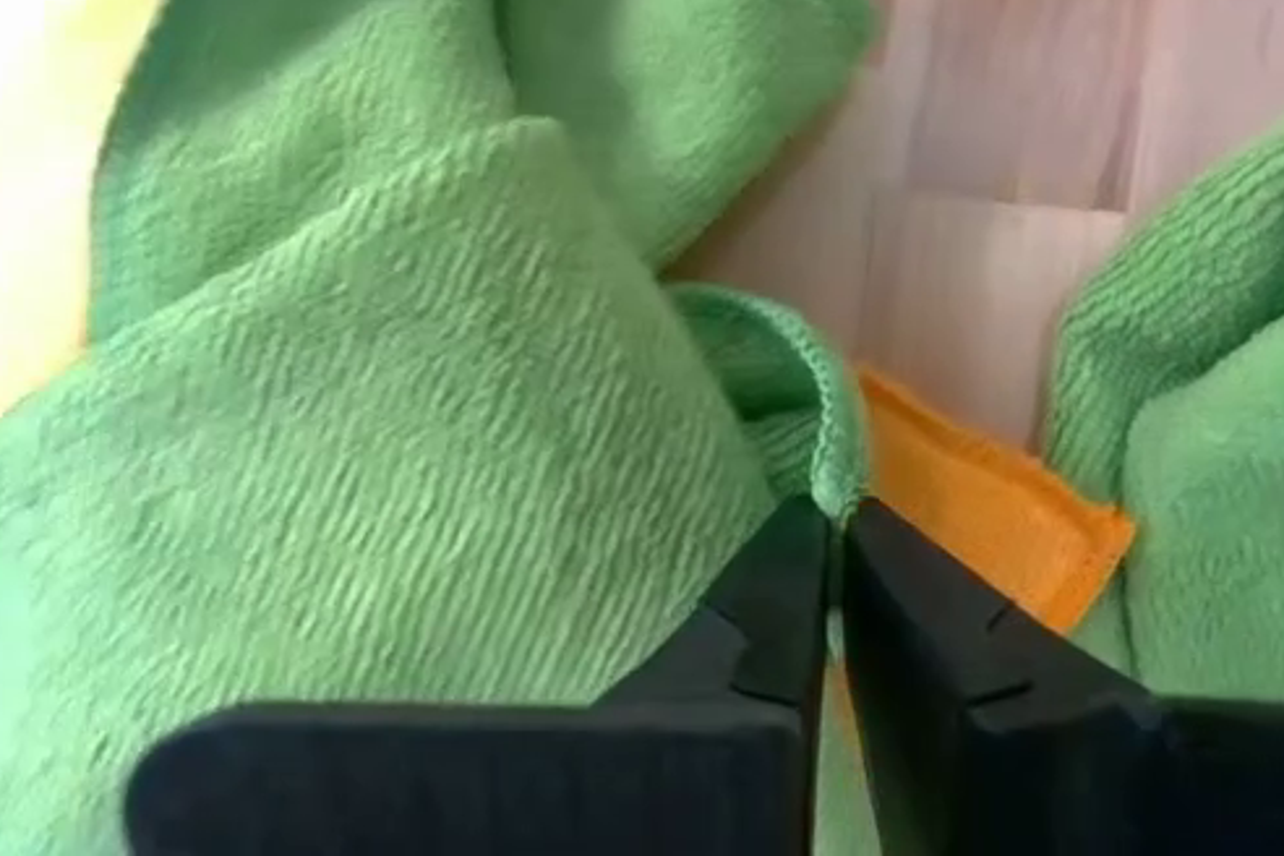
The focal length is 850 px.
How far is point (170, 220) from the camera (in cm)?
11.0
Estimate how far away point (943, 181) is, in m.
0.147
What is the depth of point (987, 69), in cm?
14.5
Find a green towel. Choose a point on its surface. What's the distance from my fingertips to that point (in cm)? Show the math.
Where the fingertips would meet: pixel (838, 541), depth ≈ 11.0 cm
Green towel: pixel (403, 460), depth ≈ 10.7 cm
Ahead = object depth − fingertip depth = 10.7 − 11.0 = -0.3 cm
Right of the fingertips ≈ -5.5 cm
Down from the fingertips ≈ -1.1 cm
Straight-line distance = √(ahead² + right² + down²) = √((-0.3)² + (-5.5)² + (-1.1)²) = 5.6 cm
